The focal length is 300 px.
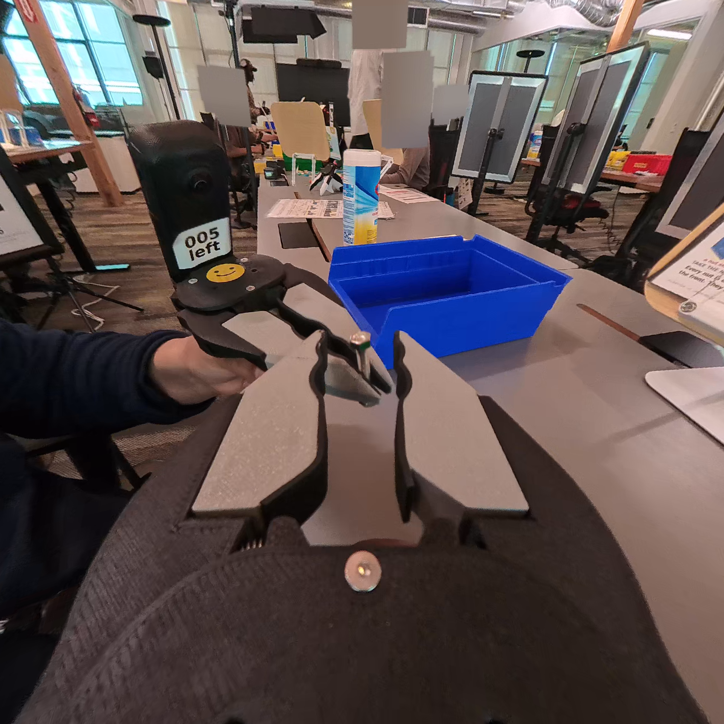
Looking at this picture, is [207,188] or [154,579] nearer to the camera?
[154,579]

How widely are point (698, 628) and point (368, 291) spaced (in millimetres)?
506

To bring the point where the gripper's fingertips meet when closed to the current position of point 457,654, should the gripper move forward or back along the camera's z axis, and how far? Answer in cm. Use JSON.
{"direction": "back", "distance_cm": 11.2}

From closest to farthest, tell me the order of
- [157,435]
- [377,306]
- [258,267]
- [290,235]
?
[258,267] < [377,306] < [290,235] < [157,435]

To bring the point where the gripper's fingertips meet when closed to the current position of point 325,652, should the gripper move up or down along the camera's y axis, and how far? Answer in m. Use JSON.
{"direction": "down", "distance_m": 0.054}

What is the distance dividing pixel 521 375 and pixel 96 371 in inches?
19.23

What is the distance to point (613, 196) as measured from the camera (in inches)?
167.53

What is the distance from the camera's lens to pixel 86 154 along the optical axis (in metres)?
3.700

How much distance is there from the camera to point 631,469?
302 millimetres

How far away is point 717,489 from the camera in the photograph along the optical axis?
0.288 metres

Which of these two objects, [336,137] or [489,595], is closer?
[489,595]

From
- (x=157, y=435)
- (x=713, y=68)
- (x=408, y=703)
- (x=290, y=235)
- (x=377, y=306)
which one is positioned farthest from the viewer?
(x=713, y=68)

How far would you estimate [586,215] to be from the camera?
8.222ft

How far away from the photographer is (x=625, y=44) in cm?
451.1

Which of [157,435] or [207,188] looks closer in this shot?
[207,188]

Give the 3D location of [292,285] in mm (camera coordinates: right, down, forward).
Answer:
(-48, -53, 211)

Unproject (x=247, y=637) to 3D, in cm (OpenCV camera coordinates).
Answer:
(-1.6, 3.9, 4.3)

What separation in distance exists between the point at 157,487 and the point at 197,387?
0.743 ft

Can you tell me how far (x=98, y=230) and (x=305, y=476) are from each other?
4601mm

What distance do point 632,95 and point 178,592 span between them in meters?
1.206

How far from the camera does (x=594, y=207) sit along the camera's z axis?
8.110ft

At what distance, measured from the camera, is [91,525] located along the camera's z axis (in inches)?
10.50

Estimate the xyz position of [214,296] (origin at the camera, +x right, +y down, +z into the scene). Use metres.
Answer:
(-0.093, -0.042, 0.192)

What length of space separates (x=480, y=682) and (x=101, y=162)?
5578mm

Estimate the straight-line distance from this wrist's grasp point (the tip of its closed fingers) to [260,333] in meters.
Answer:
0.061

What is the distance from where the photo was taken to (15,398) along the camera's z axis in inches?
11.11

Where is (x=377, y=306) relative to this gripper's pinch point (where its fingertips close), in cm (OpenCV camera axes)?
(2.8, -8.7, 39.9)
